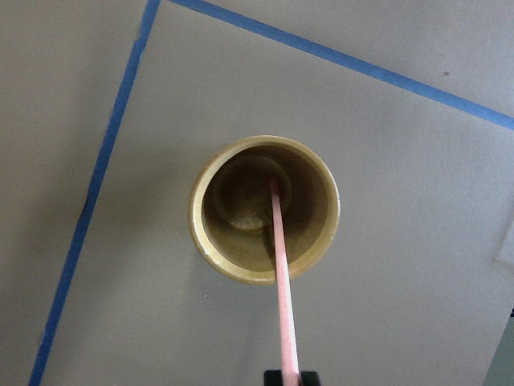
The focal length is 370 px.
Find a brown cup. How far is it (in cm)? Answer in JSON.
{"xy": [230, 219], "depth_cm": 30.0}
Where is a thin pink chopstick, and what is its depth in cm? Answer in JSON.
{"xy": [287, 339], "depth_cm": 15.8}
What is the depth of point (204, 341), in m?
0.344
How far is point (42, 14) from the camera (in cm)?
31.0
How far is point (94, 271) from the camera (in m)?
0.333
